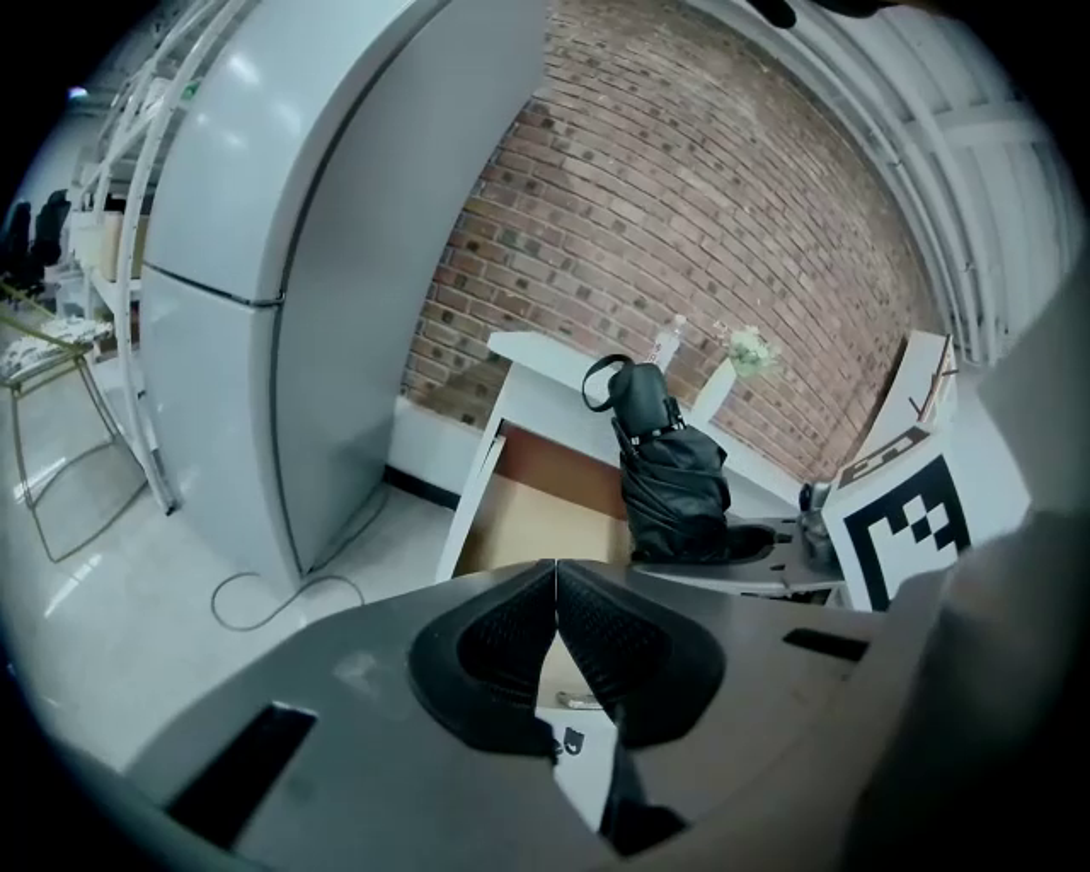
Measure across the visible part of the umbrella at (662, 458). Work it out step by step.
True span ≈ 6.2 cm
Edge pixels: (620, 472), (714, 443)
Apparent span = sqrt((714 - 620)^2 + (472 - 443)^2) = 98 px
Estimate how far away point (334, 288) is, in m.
0.300
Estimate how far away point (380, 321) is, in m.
0.484
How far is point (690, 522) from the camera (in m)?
0.136
